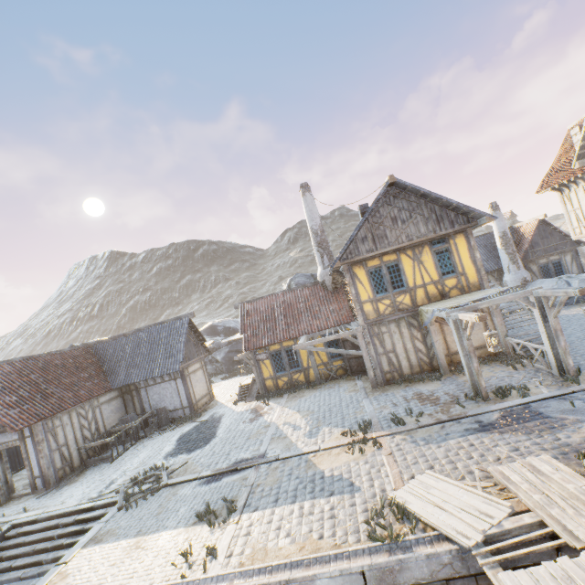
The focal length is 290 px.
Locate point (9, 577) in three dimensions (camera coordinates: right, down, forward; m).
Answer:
(-8.73, 8.79, 9.03)

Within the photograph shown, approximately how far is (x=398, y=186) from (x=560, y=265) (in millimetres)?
18406

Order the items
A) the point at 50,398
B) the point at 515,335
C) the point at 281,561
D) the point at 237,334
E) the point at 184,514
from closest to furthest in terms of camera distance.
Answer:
the point at 281,561
the point at 184,514
the point at 515,335
the point at 50,398
the point at 237,334

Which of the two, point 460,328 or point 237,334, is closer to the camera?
point 460,328

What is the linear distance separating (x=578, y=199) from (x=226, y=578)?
20.6 m

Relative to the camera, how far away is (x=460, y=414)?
906 centimetres

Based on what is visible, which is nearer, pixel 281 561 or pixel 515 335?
pixel 281 561

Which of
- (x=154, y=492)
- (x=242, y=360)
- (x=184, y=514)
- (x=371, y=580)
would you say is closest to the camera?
(x=371, y=580)

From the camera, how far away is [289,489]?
25.8 ft

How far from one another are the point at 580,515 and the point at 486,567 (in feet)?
5.94

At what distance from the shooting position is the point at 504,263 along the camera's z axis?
22.6 meters

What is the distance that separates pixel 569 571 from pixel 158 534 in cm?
851

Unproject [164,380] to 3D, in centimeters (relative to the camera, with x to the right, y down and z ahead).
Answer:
(-767, 531, 1759)

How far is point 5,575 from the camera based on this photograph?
9164 millimetres

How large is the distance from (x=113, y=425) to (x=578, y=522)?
741 inches

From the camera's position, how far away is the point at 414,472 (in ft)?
23.5

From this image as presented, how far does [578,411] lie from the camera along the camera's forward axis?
766cm

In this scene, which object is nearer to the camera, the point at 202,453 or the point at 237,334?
the point at 202,453

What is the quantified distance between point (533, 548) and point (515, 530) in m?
0.43

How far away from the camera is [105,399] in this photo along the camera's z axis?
16516mm

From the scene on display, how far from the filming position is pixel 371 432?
962 cm

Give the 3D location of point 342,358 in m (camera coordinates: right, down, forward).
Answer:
(2.84, 3.78, 16.69)

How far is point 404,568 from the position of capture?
16.3ft
